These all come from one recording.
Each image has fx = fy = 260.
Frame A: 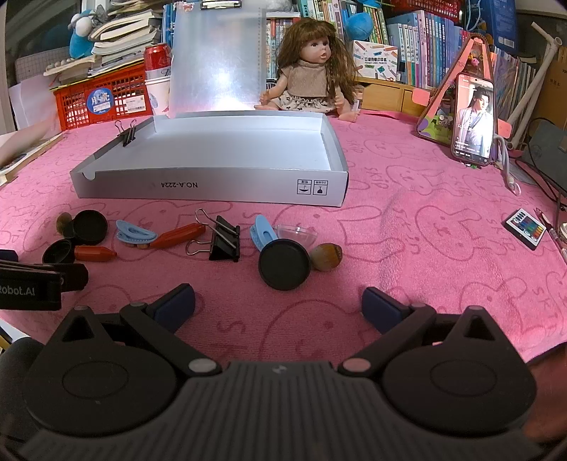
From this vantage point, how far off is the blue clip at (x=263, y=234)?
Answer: roughly 0.186 m
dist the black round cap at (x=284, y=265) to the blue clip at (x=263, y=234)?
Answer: roughly 0.032 m
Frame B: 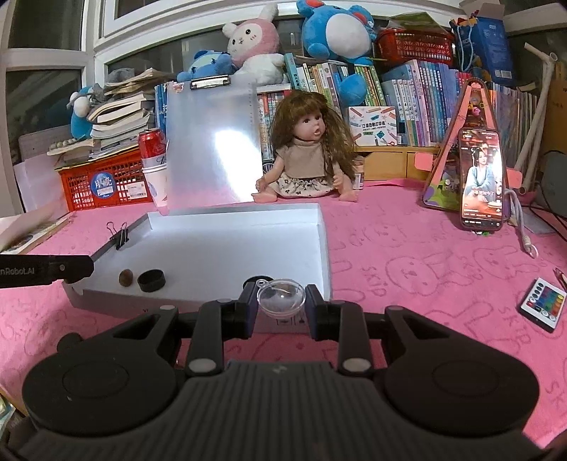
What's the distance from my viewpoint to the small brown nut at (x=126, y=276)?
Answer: roughly 0.279 m
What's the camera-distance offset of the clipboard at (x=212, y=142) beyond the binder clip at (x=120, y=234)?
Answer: roughly 0.220 m
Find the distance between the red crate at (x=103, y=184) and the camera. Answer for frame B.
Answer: roughly 0.633 m
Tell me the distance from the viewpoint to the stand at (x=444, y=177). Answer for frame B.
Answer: roughly 0.408 m
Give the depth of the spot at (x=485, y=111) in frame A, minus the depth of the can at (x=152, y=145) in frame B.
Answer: -0.196 m
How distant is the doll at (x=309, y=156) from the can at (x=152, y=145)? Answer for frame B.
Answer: roughly 0.346 m
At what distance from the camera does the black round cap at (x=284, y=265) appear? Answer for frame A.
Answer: roughly 0.165 m
